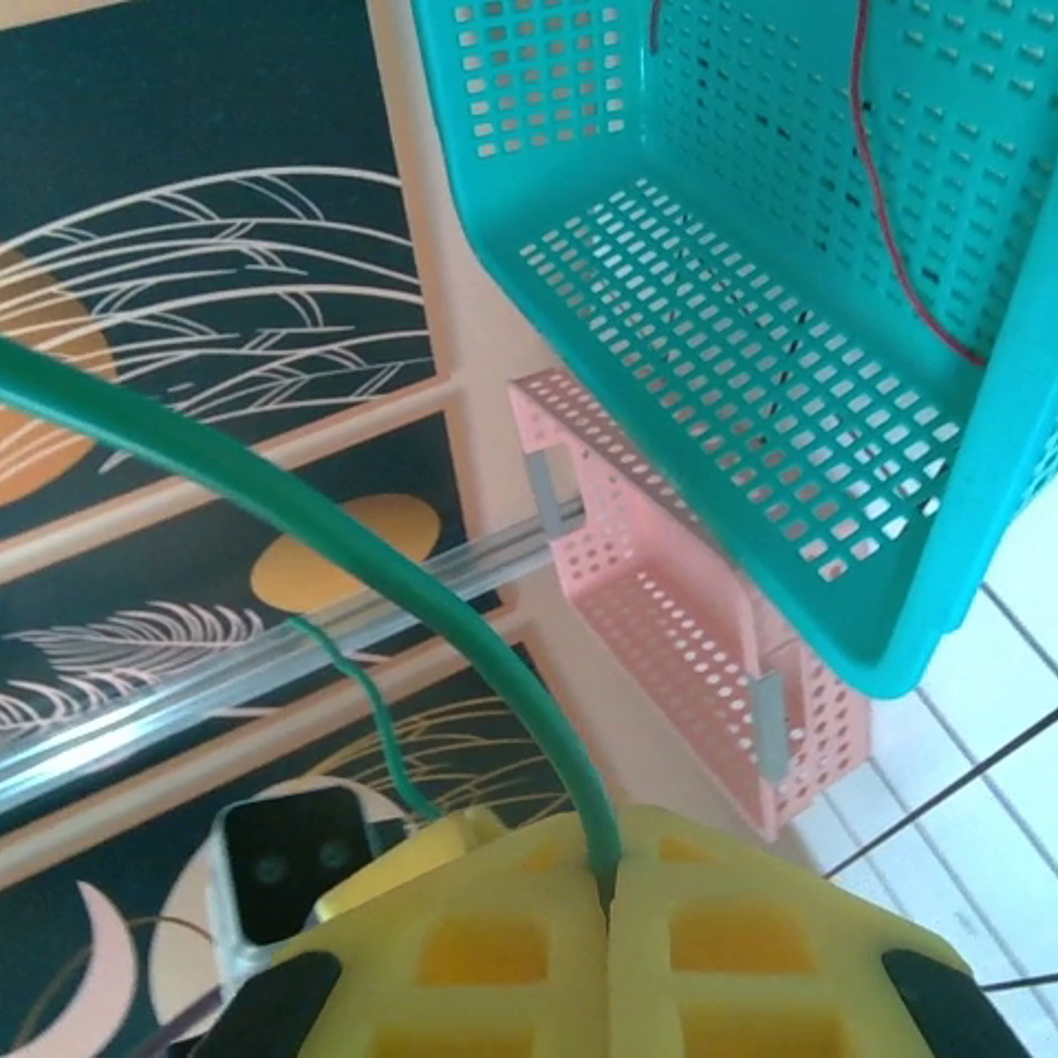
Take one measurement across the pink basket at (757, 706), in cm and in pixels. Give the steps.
Real span ≈ 32.3 cm
Edge pixels: (514, 413), (827, 783)
Span in pixels = √((827 - 514)² + (783 - 413)²) = 485 px
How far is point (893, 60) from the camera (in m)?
0.292
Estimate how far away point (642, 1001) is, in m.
0.058
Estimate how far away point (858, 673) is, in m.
0.274
